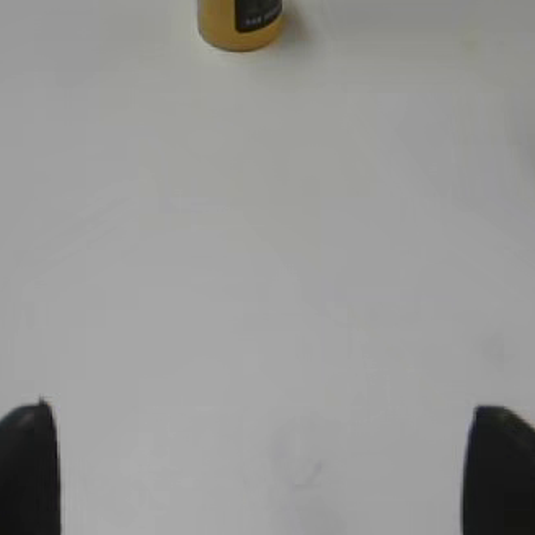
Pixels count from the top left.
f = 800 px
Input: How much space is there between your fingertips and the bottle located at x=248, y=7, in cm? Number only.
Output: 33.7
